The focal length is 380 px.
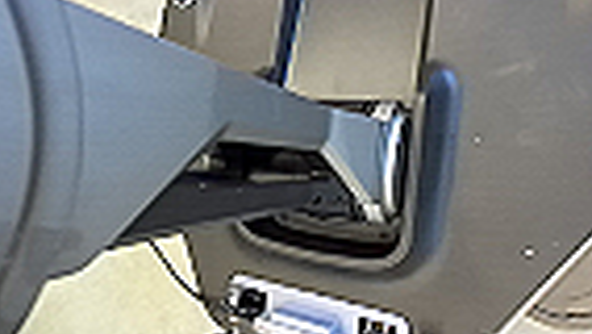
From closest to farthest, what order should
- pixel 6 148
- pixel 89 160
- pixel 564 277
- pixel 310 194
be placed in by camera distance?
pixel 6 148 < pixel 89 160 < pixel 310 194 < pixel 564 277

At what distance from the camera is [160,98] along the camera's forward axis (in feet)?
0.415

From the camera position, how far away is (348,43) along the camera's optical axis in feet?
1.613

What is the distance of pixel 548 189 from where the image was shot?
0.339 metres

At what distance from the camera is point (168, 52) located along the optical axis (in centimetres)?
13.1

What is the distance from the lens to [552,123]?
345 millimetres

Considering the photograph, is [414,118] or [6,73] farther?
[414,118]

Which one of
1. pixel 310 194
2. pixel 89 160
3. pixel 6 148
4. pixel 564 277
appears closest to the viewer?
pixel 6 148

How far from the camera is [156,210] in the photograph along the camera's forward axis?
14.5 cm

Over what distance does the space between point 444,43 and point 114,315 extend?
3.668 feet

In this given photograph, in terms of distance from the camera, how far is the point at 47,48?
9.8 centimetres

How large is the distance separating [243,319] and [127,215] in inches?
14.48

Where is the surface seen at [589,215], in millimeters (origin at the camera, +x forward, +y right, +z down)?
(322, 256, 42)

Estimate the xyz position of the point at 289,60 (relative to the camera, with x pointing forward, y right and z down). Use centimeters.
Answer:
(52.2, -0.8, -14.7)

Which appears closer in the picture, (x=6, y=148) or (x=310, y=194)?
(x=6, y=148)

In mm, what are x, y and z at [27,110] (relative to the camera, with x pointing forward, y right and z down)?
(92, -65, -14)

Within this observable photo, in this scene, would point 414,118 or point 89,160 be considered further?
point 414,118

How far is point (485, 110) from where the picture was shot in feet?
1.209

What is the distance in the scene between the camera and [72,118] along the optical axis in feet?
0.333

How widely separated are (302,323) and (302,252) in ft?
0.254

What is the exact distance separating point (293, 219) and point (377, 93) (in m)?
0.189

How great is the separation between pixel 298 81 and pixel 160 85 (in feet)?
1.309

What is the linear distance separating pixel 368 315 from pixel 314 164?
197 mm
